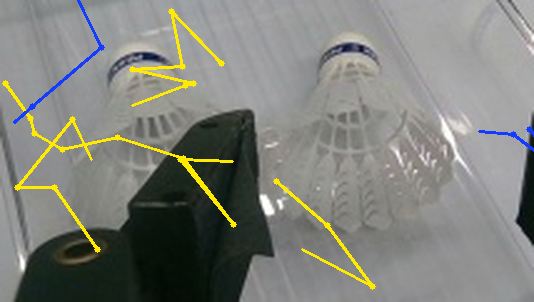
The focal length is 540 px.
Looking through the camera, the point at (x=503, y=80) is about 247 millimeters away.
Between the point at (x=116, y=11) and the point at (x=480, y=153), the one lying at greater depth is the point at (x=116, y=11).
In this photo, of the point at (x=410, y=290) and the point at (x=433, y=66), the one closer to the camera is the point at (x=410, y=290).
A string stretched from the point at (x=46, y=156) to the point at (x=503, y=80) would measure 202 millimeters.
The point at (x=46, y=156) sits 233 millimeters from the camera.
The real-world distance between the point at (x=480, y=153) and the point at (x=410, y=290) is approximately 72 millimeters.
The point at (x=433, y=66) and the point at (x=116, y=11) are 149 millimeters apart.
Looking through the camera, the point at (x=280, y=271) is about 206 millimeters away.
